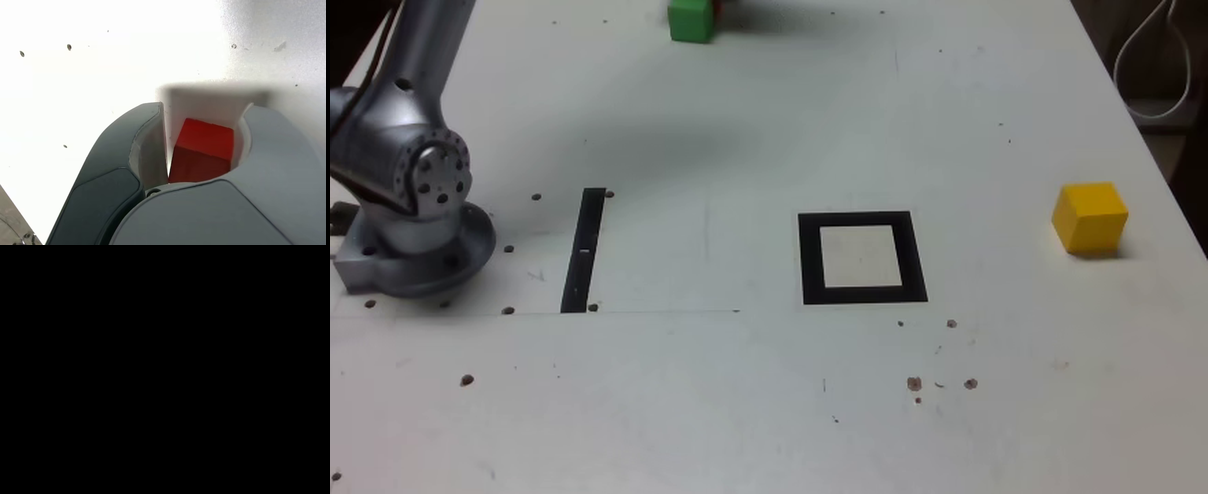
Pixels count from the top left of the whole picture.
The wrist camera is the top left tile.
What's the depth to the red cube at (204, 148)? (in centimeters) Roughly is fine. 13 centimeters
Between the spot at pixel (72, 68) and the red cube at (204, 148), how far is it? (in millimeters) 137 millimeters
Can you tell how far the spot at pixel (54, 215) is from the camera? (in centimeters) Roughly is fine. 35 centimeters
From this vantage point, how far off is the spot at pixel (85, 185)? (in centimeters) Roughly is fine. 7 centimeters
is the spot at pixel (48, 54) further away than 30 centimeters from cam No
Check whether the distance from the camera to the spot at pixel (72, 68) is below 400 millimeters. Yes
